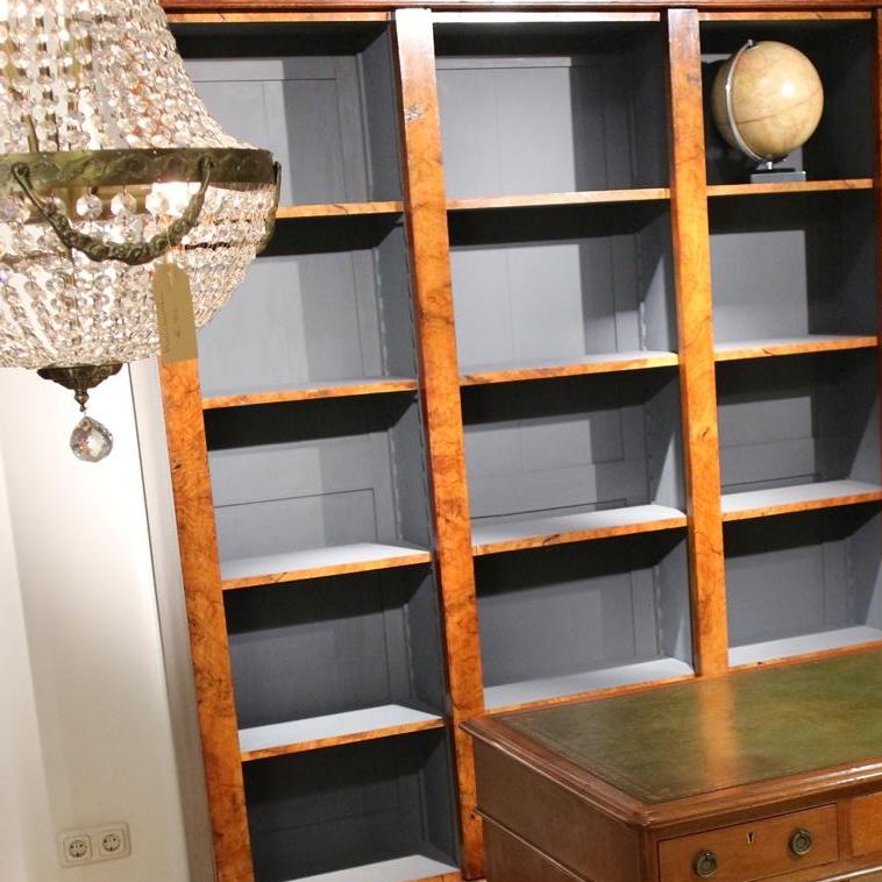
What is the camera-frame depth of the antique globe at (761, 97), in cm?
446.1
